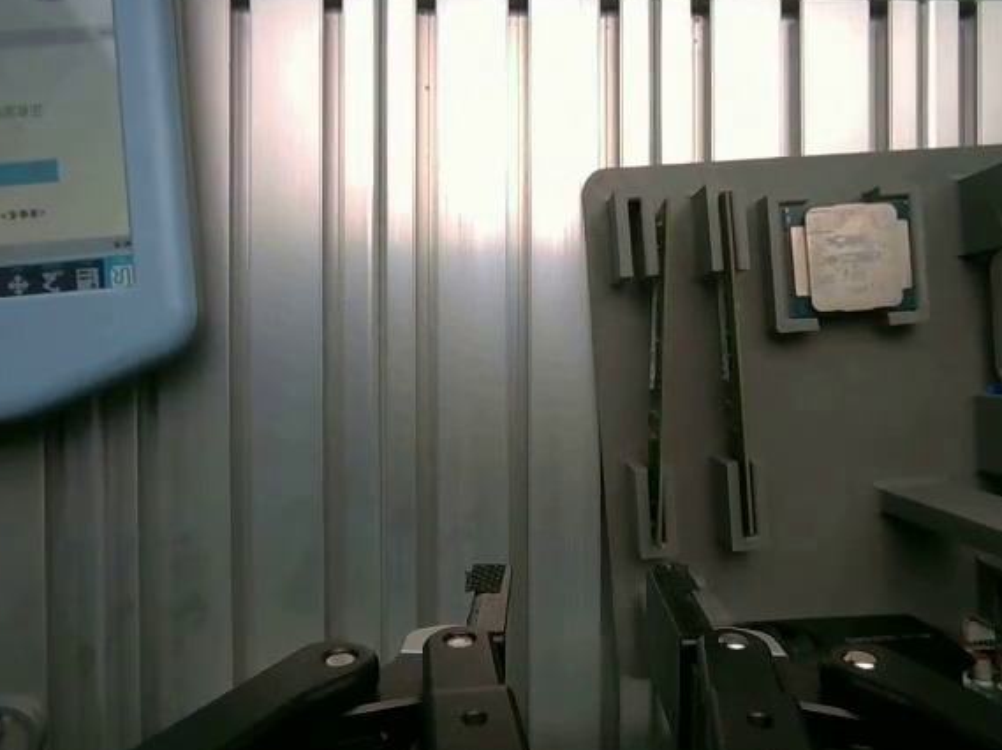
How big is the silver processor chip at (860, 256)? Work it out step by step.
Real span ≈ 4.8 cm
Edge pixels: (794, 263), (909, 252)
Span in pixels = √((909 - 794)² + (263 - 252)²) = 116 px
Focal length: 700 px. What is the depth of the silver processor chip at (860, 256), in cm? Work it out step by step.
Distance from the camera = focal length × real span / span in pixels = 700 × 4.8 / 116 = 29.0 cm
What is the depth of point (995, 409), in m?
0.283
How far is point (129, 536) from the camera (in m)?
0.294
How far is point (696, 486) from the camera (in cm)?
29.1
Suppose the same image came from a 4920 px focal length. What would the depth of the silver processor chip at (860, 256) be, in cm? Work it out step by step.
Distance from the camera = focal length × real span / span in pixels = 4920 × 4.8 / 116 = 203.6 cm
